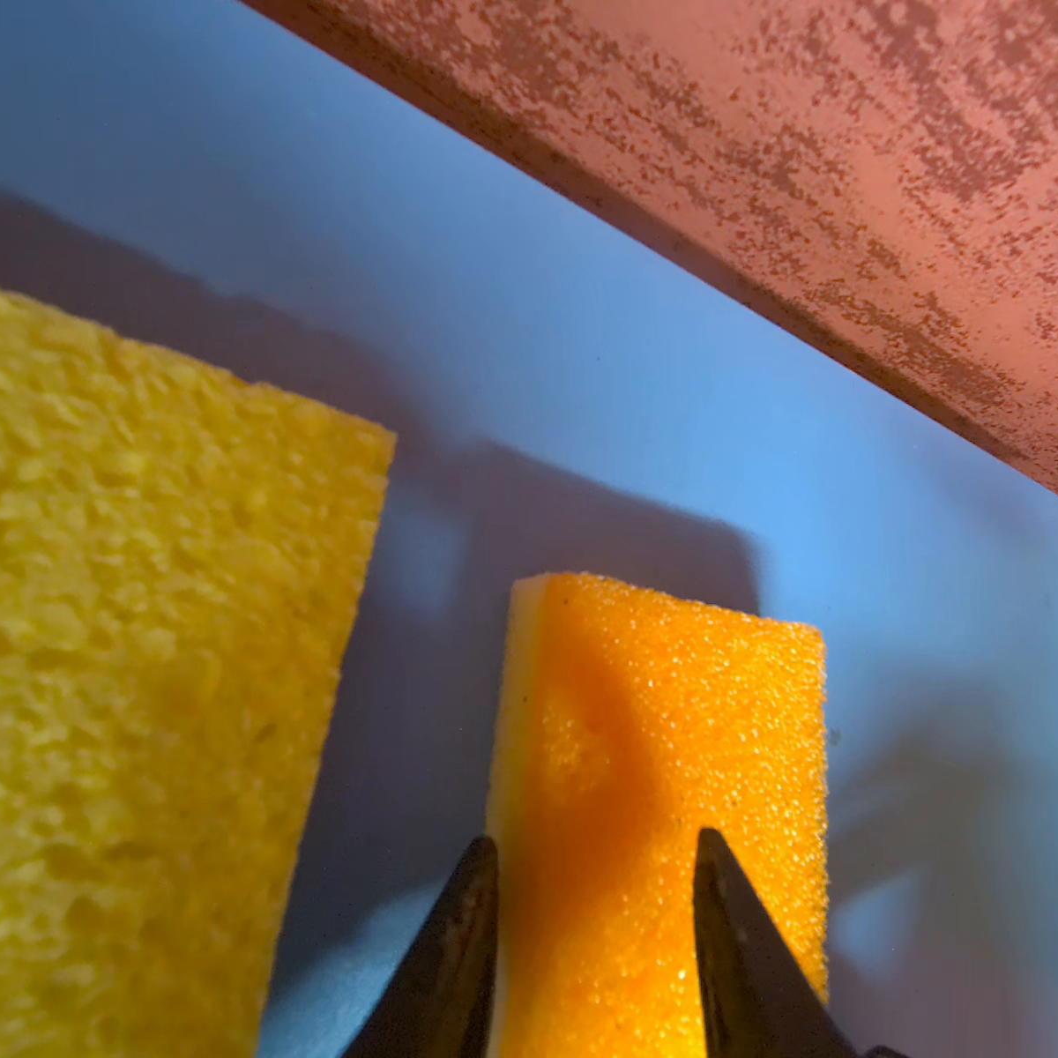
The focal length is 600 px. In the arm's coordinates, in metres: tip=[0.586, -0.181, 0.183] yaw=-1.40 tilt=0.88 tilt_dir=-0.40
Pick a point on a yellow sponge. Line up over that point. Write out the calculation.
Yellow sponge: at (31, 596)
Where the gripper would land: (598, 861)
Gap right in the picture ≈ -0.074 m
Gap up in the picture ≈ 0.035 m
Picture right, in the arm's axes = (cos(yaw), sin(yaw)) = (cos(-1.40), sin(-1.40)) = (0.170, -0.985)
Picture up, in the arm's axes = (-sin(yaw), cos(yaw)) = (0.985, 0.170)
Move = gap right × picture right + gap up × picture up = -0.074 × (0.170, -0.985) + 0.035 × (0.985, 0.170) = (0.022, 0.079) m
Target = tip + move = (0.586, -0.181) + (0.022, 0.079) = (0.608, -0.102) m
Distance to move = √(0.022² + 0.079²) = 0.082 m
Lined up already (within 0.02 m)? 0.082 ≥ 0.02, so no
